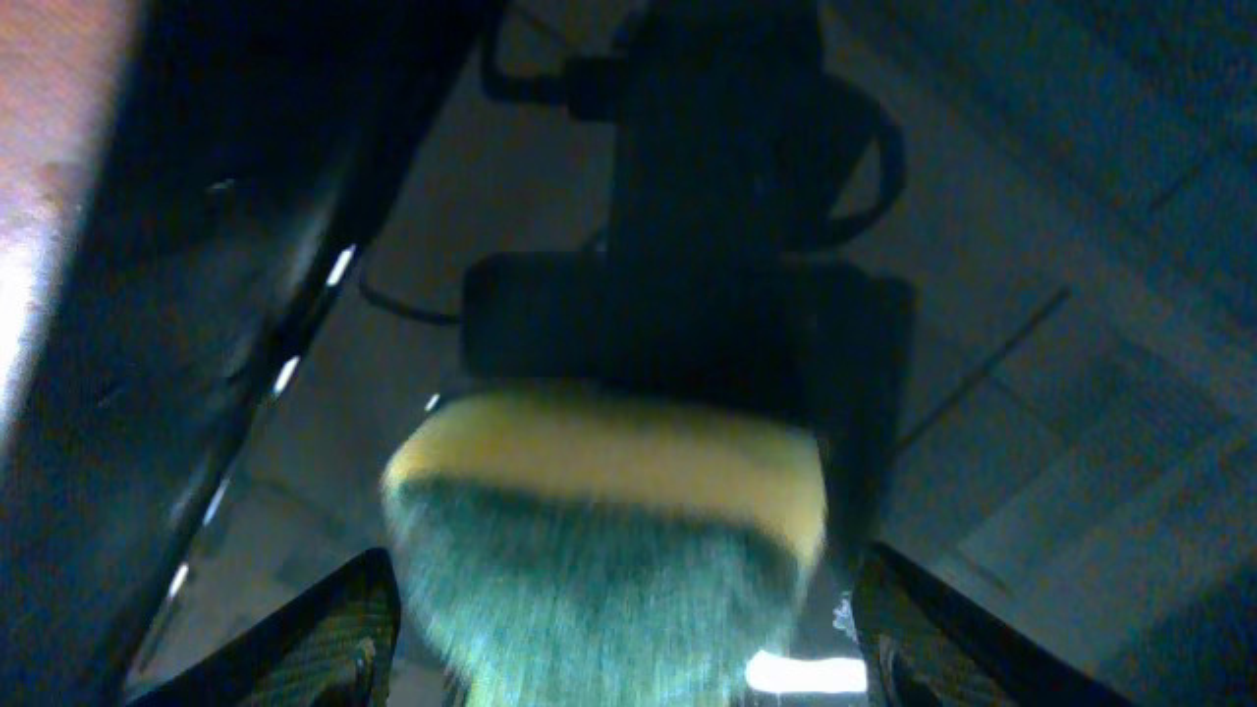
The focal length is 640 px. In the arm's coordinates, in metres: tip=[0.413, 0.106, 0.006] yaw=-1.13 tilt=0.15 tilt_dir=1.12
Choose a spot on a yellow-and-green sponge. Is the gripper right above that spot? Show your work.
Yellow-and-green sponge: pixel (611, 515)
Going straight down, the gripper lands at: (631, 535)
Offset right in the image ≈ -0.001 m
Offset up in the image ≈ 0.017 m
Image right, in the arm's axes = (cos(yaw), sin(yaw)) = (cos(-1.13), sin(-1.13)) = (0.427, -0.904)
Image up, in the arm's axes = (-sin(yaw), cos(yaw)) = (0.904, 0.427)
Move = offset right · image right + offset up · image up = -0.001 · (0.427, -0.904) + 0.017 · (0.904, 0.427) = (0.015, 0.008) m
Target = tip + move = (0.413, 0.106) + (0.015, 0.008) = (0.428, 0.114) m
Distance to move = √(0.015² + 0.008²) = 0.017 m
Lined up (within 0.02 m)? 0.017 < 0.02, so yes
